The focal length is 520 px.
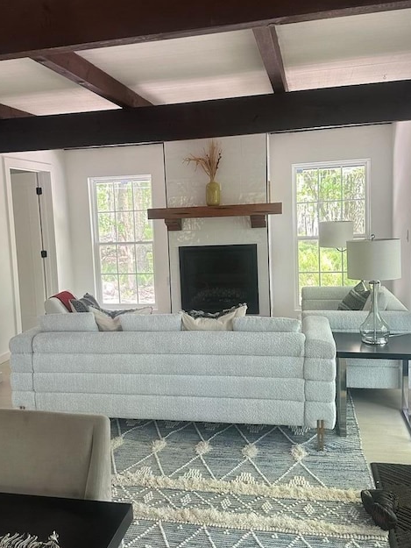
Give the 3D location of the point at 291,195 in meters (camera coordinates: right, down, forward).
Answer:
(1.12, -1.02, 6.84)

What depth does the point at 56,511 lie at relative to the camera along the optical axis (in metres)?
1.42

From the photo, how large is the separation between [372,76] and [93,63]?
2.42 metres

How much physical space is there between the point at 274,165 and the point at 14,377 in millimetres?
4413

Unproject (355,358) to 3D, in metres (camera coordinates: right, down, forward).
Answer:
(0.98, 0.55, 3.49)

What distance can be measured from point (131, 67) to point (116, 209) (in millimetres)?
3939

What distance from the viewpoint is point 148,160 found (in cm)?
711

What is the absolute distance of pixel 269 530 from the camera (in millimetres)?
2548

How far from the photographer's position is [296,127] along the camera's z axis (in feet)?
14.2

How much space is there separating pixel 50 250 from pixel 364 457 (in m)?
4.96

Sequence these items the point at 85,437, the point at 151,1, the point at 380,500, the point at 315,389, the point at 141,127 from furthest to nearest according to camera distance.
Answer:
the point at 141,127 > the point at 315,389 > the point at 380,500 > the point at 151,1 > the point at 85,437

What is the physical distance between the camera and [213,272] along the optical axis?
6668mm

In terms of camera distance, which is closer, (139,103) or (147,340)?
(147,340)

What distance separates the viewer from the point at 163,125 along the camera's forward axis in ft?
14.4

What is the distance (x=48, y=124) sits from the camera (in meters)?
4.59

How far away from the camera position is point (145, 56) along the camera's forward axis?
3.33m

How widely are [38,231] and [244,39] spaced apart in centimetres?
453

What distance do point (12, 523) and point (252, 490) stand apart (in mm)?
1799

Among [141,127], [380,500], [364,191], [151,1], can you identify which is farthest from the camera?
[364,191]

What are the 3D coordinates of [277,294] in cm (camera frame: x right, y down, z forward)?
(96, 27, 705)

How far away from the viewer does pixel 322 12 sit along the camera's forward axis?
1.93 m

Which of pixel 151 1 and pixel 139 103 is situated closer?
pixel 151 1

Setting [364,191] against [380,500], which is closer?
[380,500]
